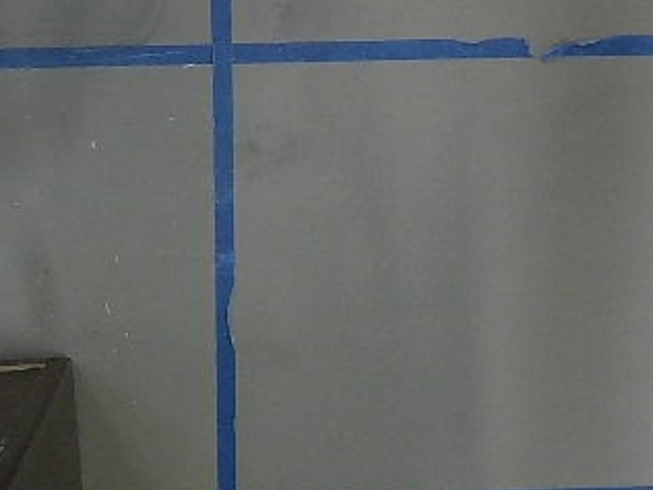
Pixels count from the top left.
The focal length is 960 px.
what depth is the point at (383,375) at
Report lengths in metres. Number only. 0.514
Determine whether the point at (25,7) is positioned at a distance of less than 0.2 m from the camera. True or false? false
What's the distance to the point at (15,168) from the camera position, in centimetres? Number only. 47.2
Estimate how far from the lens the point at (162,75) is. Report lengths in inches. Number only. 18.6
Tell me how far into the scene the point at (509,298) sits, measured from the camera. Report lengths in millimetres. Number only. 515
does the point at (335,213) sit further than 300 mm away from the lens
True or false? true
